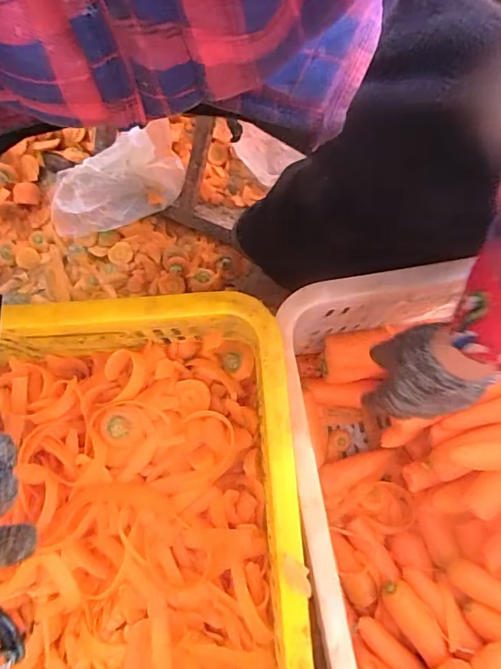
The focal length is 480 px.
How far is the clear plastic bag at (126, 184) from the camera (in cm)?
64.3
